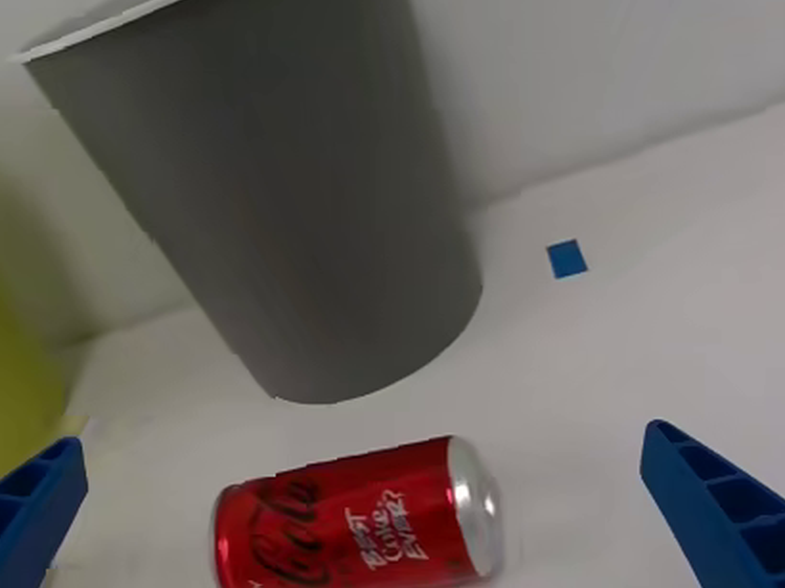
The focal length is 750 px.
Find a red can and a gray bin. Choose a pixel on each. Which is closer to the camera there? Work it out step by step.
Red can: pixel (358, 548), depth ≈ 27.2 cm
Gray bin: pixel (272, 192), depth ≈ 34.7 cm
Compare the depths: 27.2 < 34.7
Closer: red can
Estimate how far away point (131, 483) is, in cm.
42.0
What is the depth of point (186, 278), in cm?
40.8
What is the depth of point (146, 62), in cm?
30.5
